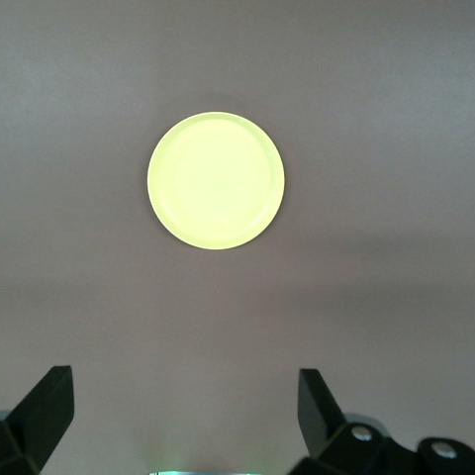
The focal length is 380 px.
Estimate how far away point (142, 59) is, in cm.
50.3
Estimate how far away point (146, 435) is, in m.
0.626
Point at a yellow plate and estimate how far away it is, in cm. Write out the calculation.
Location: (216, 178)
Endpoints: (147, 180), (283, 180)
Size in pixels = 283 - 147 = 136 px
True size: about 18.5 cm
Depth = focal length * true size / size in pixels = 380 * 18.5 / 136 = 51.7 cm
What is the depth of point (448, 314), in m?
0.571
